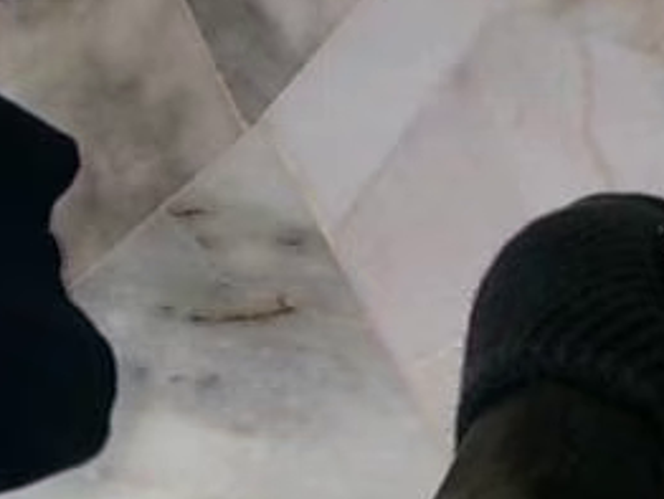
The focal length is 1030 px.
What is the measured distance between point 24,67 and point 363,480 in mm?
507

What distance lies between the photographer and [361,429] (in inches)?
30.15

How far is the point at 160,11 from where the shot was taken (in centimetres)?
95.1

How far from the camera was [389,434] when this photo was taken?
2.484 feet

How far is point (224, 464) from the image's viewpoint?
2.606 ft

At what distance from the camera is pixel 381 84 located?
850 mm

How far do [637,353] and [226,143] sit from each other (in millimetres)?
830

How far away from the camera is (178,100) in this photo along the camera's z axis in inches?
35.94

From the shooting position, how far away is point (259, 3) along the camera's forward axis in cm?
91.7

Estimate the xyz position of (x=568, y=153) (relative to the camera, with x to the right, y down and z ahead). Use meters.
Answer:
(0.183, -0.074, 0.774)

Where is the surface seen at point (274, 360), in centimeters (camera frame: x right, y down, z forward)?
(-4.1, 8.4, 80.6)

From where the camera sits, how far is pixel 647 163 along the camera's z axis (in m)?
0.75

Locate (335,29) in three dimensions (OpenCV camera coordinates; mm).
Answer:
(4, -190, 882)

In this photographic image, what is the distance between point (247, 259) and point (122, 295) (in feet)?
0.36

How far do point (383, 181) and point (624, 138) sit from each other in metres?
0.19

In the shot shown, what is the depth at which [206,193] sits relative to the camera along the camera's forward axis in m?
0.88
